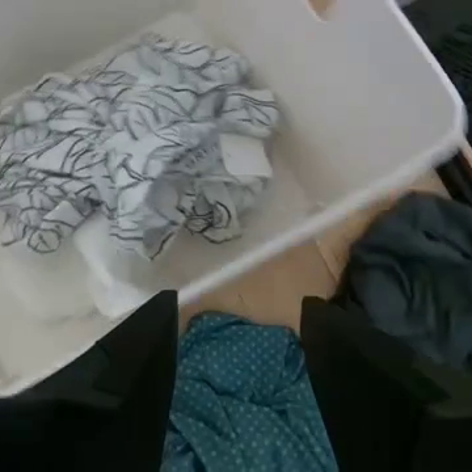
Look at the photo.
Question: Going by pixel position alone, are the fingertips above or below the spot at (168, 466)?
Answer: The fingertips appear above the spot at (168, 466) in the shot.

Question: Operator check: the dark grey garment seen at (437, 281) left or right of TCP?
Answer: Aligning the TCP with the dark grey garment seen at (437, 281) requires a shift to the right.

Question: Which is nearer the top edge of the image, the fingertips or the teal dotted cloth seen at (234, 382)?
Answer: The fingertips are closer to the top edge than the teal dotted cloth seen at (234, 382).

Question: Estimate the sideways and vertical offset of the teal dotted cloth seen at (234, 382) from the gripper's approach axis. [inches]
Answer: In the end effector's frame, pointing the fingers straight at the teal dotted cloth seen at (234, 382) calls for a shift of 0.6 inches right and 7.5 inches down.

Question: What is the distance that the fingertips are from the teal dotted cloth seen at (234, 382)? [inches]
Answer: The gap between the jaw tips and the teal dotted cloth seen at (234, 382) is about 11.0 inches.

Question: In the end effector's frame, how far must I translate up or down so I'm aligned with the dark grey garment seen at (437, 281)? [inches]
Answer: The up/down offset of the dark grey garment seen at (437, 281) from the tool axis, in the tool frame, is 3.9 inches down.

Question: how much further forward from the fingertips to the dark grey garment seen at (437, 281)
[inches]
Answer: Along the tool axis, the dark grey garment seen at (437, 281) sits beyond the tool tip by 8.6 inches.

